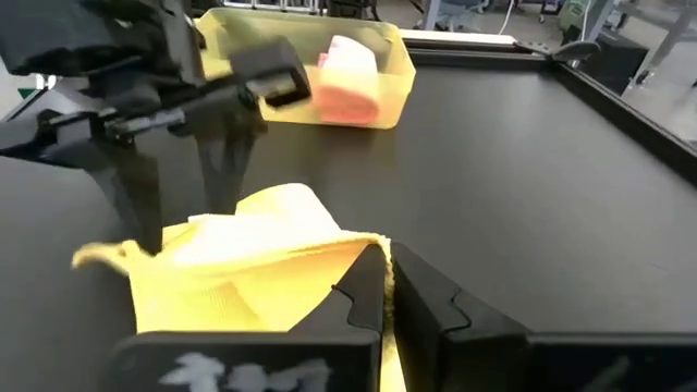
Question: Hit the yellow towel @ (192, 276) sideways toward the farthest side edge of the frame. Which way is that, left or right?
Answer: Right

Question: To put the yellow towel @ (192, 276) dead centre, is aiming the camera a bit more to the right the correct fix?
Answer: No

